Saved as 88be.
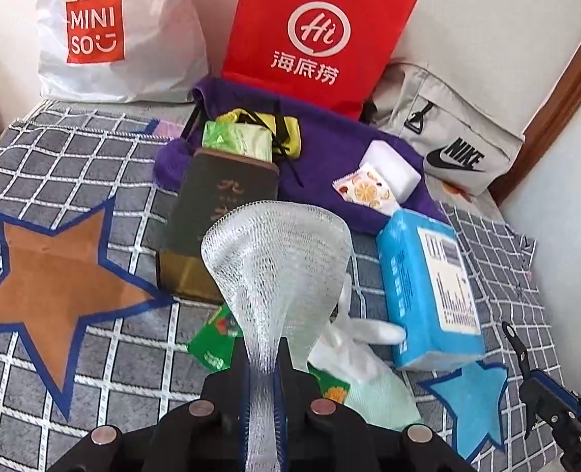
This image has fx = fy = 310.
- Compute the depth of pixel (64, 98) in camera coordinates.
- approx. 33.0 centimeters
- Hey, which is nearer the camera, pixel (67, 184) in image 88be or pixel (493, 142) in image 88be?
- pixel (67, 184) in image 88be
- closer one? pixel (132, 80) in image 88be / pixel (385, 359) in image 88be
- pixel (385, 359) in image 88be
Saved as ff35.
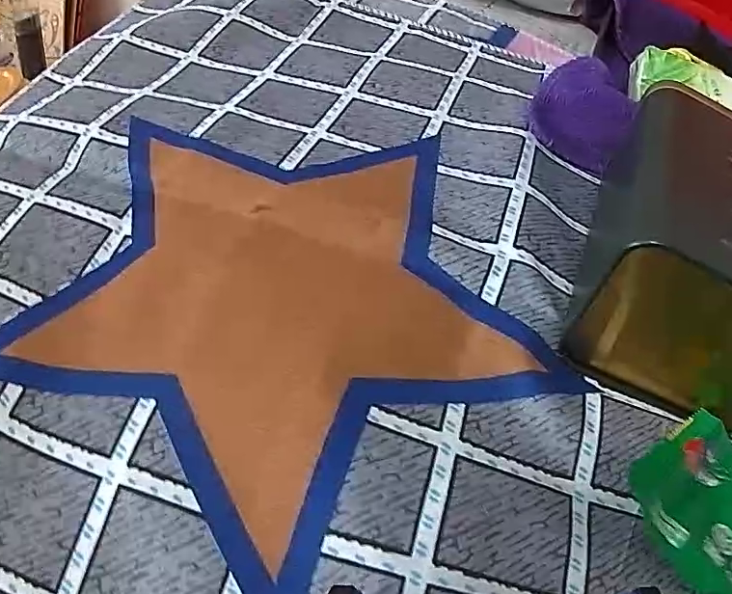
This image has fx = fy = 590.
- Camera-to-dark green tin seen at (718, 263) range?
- approx. 14.0 centimeters
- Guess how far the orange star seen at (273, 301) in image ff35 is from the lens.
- approx. 18.4 centimeters
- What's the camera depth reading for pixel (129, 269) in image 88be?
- approx. 23.2 centimeters
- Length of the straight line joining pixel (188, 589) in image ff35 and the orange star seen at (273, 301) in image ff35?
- approx. 8.9 centimeters
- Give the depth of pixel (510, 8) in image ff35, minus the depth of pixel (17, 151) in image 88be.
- 11.4 centimeters
